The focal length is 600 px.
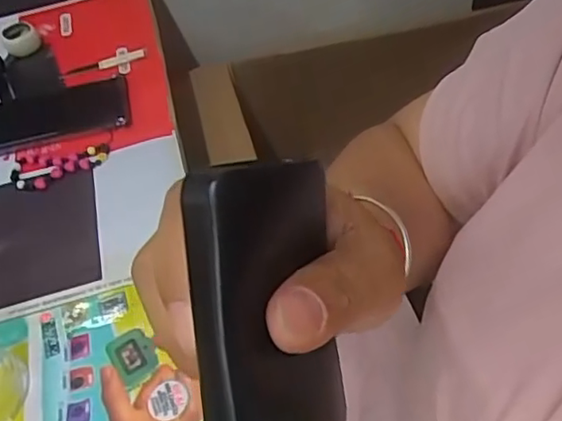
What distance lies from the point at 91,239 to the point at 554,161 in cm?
43.3

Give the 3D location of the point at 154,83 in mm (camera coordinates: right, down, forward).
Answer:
(-138, -139, 659)

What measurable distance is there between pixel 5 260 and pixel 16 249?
0.01 metres

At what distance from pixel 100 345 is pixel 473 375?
0.30 m

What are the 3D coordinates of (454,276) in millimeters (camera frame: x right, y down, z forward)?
(92, 35, 317)

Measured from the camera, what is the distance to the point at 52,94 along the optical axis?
0.65 m

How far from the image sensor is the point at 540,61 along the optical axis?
11.27 inches

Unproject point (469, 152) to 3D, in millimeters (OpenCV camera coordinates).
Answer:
(107, -33, 335)

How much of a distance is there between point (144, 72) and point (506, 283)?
0.51 m

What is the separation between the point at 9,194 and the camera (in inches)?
22.66

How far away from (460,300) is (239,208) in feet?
0.63

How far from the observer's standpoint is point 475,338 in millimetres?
289

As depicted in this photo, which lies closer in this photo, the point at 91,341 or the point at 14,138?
the point at 91,341

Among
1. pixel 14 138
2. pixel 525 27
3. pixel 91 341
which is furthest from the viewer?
pixel 14 138

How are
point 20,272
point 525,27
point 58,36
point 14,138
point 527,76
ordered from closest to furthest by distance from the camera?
point 527,76 → point 525,27 → point 20,272 → point 14,138 → point 58,36

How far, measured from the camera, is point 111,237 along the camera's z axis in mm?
642

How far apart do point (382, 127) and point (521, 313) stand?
184 mm

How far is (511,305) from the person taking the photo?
0.27 metres

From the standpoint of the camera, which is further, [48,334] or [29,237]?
[29,237]

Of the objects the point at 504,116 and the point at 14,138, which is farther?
the point at 14,138

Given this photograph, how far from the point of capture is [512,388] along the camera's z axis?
26.4 centimetres

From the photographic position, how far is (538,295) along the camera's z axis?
10.25 inches

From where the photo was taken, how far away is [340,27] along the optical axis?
108.1 cm
